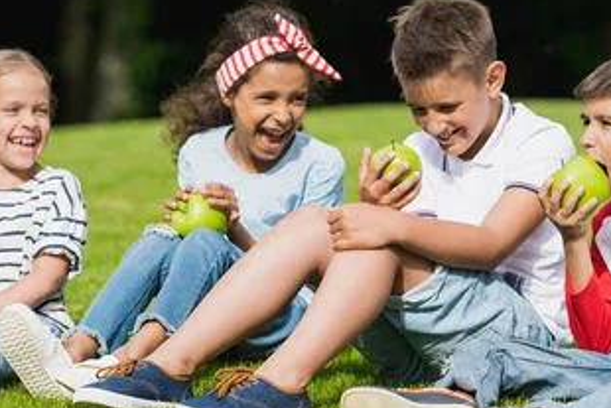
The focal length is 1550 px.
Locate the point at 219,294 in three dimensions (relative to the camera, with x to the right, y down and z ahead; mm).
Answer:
(-315, 333, 5707)

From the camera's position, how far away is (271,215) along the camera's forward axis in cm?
671

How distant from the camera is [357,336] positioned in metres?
5.77

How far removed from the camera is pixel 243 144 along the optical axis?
6.72 metres

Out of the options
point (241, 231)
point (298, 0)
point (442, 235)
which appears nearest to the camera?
point (442, 235)

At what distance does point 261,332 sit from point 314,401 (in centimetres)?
49

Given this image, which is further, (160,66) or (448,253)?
(160,66)

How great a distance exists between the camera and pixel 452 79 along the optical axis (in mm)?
5754

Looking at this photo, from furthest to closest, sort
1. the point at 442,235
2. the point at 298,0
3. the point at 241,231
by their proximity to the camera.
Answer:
1. the point at 298,0
2. the point at 241,231
3. the point at 442,235

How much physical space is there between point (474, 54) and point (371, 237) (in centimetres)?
86

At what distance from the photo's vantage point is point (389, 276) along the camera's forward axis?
5477 millimetres

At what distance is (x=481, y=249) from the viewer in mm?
5557

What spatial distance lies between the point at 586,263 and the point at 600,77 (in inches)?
27.0

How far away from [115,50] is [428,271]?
65.7ft

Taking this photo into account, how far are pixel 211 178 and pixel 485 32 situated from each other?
1520mm

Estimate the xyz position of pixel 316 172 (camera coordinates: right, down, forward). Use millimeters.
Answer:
(47, -136, 6683)

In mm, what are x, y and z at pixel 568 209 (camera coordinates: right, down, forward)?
(926, 21, 5478)

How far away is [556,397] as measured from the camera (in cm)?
576

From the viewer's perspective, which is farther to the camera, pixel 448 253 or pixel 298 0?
pixel 298 0

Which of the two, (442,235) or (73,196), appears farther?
(73,196)

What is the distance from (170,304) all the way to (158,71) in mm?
23497

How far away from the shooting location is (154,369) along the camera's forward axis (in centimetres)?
574

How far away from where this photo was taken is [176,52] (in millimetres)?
29565
